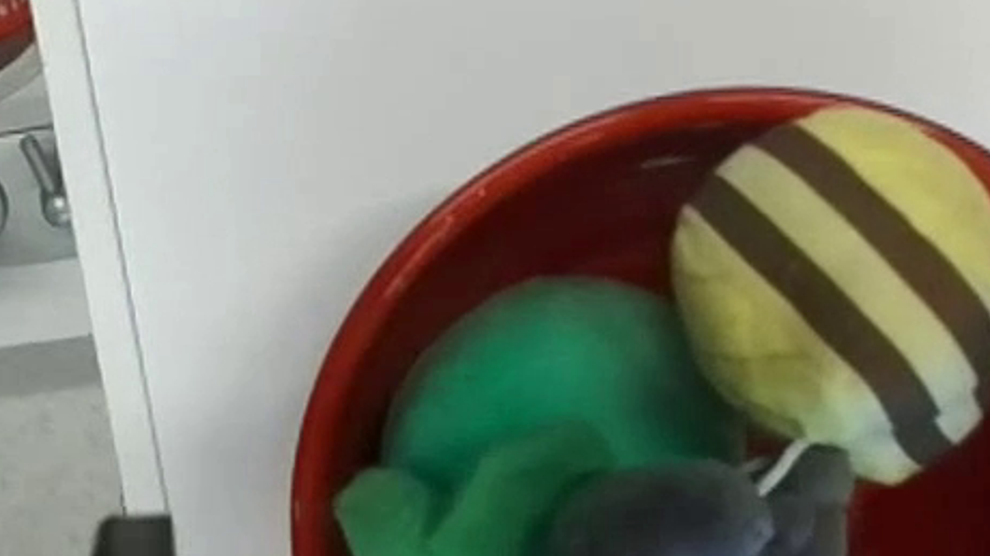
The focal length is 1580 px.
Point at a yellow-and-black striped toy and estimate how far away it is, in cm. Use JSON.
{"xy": [851, 298], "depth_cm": 23.5}
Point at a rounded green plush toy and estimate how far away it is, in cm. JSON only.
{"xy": [554, 395], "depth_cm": 28.2}
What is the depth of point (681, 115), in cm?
27.2
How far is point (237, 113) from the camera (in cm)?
32.9
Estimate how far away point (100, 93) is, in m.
0.33
